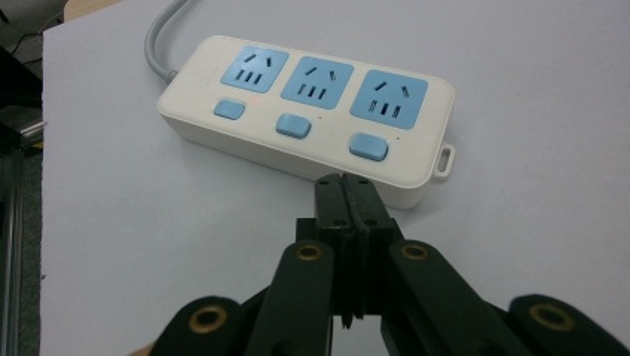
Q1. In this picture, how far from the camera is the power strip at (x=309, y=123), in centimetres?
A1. I'd say 17.1 centimetres.

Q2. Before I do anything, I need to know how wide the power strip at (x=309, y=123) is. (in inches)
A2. Around 2.8 inches across.

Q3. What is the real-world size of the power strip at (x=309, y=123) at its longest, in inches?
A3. Maybe 6.9 inches.

